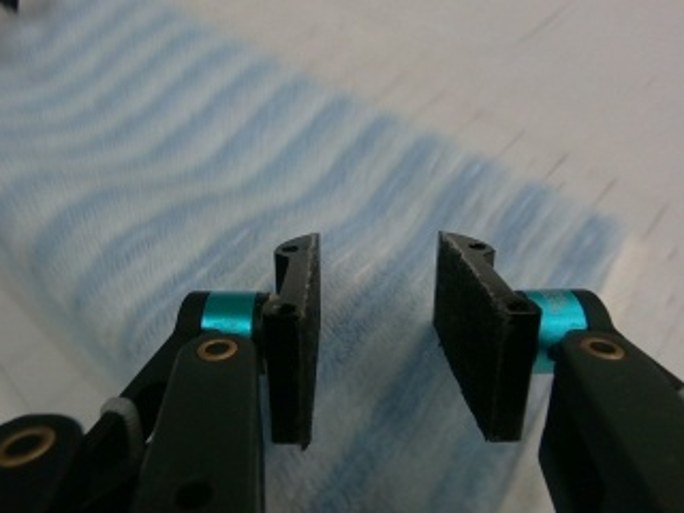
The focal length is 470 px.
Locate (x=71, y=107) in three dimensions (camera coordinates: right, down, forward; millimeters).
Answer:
(-117, -65, 198)

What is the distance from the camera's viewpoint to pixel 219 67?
0.213m

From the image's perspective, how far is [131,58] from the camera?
21.4cm

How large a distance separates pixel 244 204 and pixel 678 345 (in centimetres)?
14.3

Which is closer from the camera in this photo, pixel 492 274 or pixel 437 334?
pixel 492 274

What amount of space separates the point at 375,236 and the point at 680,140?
0.441 feet

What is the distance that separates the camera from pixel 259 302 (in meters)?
0.081

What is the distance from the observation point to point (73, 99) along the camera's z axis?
20.0cm

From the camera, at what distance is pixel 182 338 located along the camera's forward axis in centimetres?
7.4

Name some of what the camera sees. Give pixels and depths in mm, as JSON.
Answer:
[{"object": "towel", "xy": [146, 161], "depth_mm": 178}]

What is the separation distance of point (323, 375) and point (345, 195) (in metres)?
0.068

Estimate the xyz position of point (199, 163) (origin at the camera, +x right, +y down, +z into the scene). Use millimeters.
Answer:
(-55, -36, 177)

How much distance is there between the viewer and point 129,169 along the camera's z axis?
6.89 inches

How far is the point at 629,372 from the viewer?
0.201 ft

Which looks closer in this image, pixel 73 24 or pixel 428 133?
pixel 428 133

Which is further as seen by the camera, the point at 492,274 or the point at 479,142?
the point at 479,142

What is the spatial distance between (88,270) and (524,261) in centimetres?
13.9

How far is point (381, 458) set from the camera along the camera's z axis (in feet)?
0.386
